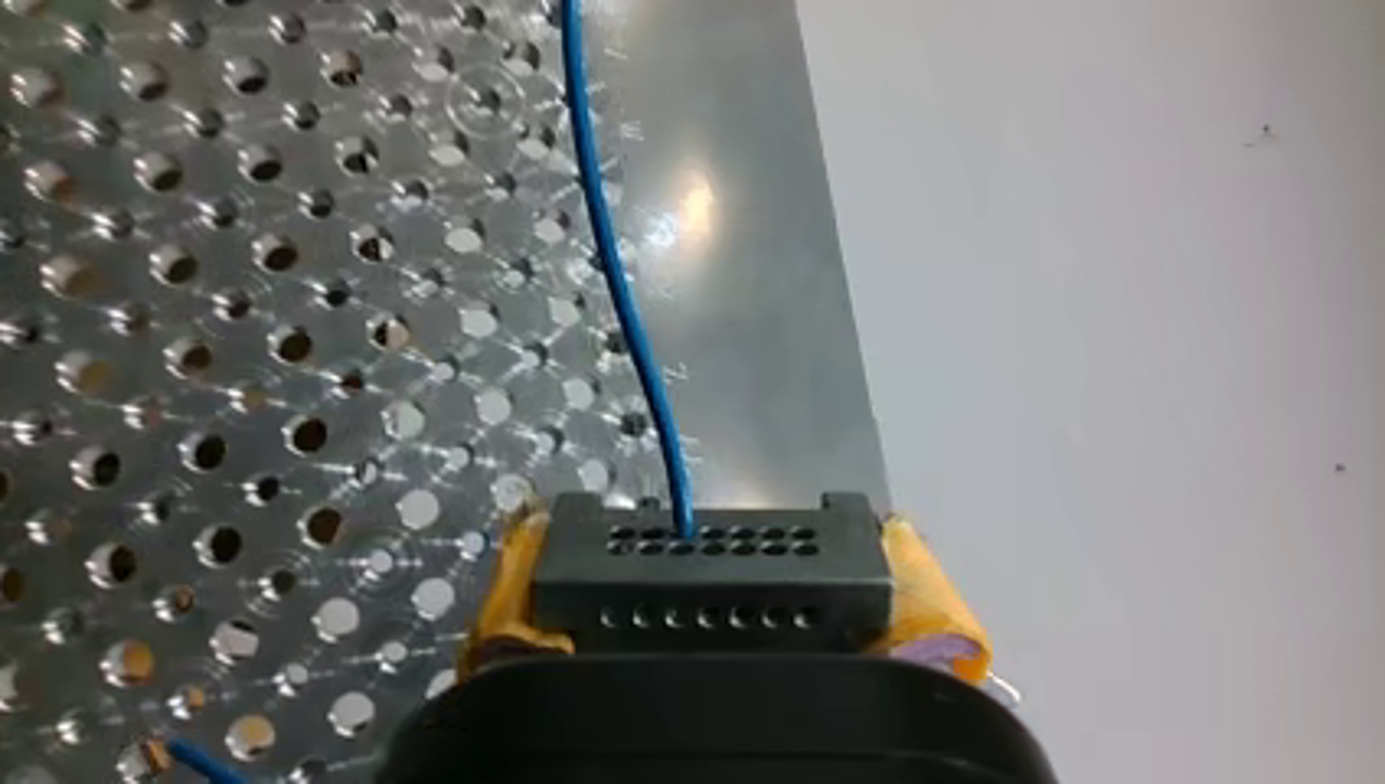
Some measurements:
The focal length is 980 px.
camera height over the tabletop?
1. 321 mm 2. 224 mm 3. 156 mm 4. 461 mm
2. 224 mm
